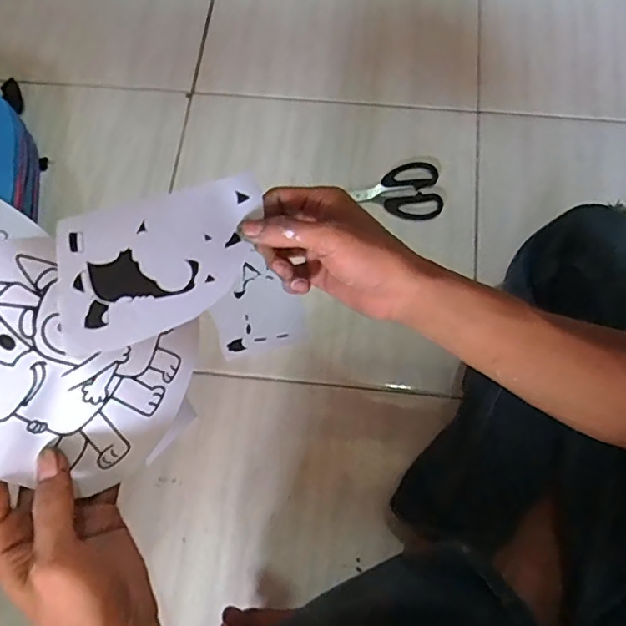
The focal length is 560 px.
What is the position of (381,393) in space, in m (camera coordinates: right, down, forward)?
(0.080, 0.093, 0.645)

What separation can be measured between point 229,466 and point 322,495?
108 mm

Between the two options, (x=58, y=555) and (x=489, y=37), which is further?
(x=489, y=37)

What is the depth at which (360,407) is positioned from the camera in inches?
25.27

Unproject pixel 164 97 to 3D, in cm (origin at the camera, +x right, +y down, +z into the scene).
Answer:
(-20.6, -30.0, 77.3)

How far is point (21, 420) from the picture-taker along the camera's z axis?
301mm

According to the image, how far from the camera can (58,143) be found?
2.494 ft

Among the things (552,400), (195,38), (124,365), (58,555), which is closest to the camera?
(58,555)

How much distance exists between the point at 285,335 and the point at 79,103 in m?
0.447

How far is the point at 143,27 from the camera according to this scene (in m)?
0.849

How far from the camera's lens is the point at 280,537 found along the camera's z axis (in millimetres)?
588

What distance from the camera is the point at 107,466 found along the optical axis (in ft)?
1.110

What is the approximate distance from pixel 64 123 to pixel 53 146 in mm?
37

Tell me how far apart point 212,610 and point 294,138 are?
58.9 centimetres

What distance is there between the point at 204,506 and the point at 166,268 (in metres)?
0.353

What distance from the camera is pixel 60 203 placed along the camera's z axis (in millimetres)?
748

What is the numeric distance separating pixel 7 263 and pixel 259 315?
0.383 meters

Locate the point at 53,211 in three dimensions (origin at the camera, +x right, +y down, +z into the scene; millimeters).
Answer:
(-350, -137, 751)

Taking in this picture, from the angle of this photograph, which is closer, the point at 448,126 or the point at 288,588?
the point at 288,588

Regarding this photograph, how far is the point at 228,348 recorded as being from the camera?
0.660m

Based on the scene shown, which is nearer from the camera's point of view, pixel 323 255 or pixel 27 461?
pixel 27 461

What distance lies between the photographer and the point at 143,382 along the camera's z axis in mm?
339

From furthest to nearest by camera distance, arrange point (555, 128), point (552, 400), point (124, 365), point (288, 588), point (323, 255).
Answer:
point (555, 128), point (288, 588), point (552, 400), point (323, 255), point (124, 365)
